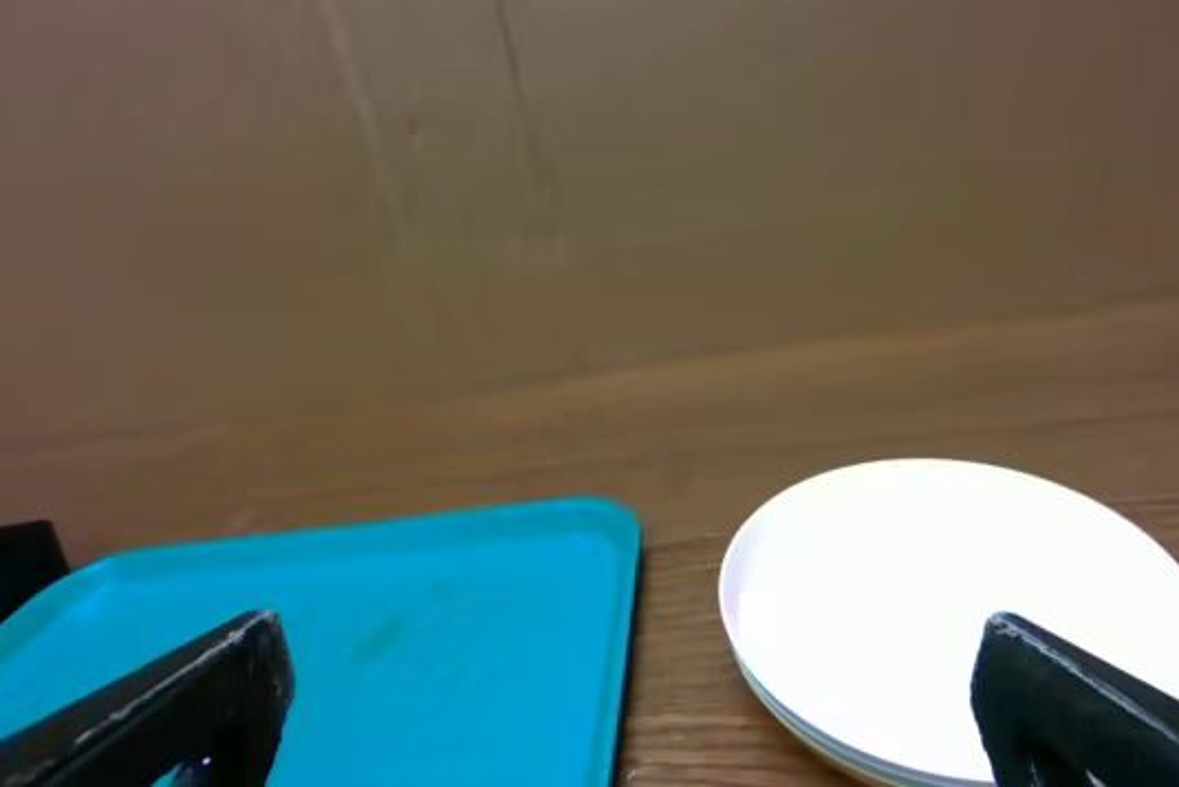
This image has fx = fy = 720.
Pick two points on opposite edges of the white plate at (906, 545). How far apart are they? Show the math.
Physical size ≈ 17.7 cm
Edge pixels: (757, 679), (1156, 542)
Size in pixels = sqrt((1156 - 757)^2 + (679 - 542)^2) = 422 px
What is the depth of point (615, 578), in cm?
38.5
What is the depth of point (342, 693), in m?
0.351
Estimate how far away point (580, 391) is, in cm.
61.8
